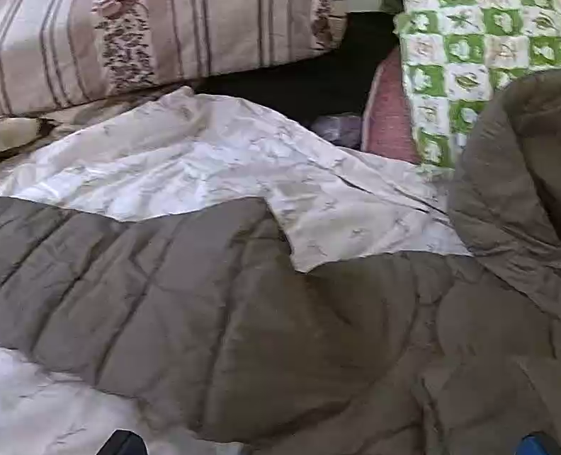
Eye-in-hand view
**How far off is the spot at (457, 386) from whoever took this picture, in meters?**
0.190

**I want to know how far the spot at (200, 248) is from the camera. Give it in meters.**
0.285

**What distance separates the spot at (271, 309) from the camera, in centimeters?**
23.8

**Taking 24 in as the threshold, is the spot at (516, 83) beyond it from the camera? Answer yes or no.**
no

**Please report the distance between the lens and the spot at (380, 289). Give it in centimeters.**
32.2

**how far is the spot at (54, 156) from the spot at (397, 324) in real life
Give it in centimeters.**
44.4

